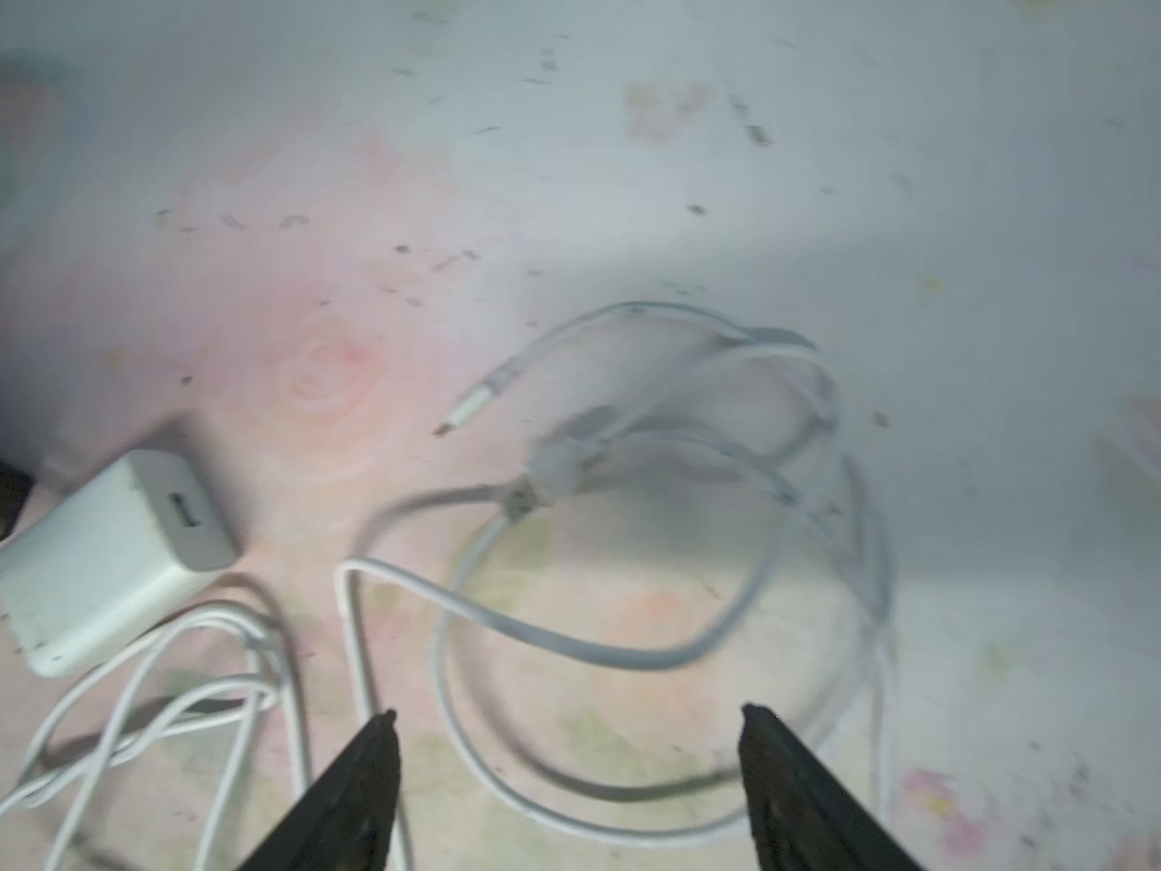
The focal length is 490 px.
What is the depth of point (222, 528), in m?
0.183
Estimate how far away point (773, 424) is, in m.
0.166
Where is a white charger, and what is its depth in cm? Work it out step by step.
Pixel: (133, 546)
Edges: (61, 503), (153, 624)
Span in the image = √((153 - 61)² + (624 - 503)²) = 152 px
True span ≈ 4.9 cm
Distance from the camera = focal length × true span / span in the image = 490 × 4.9 / 152 = 15.8 cm
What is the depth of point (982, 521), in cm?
15.7
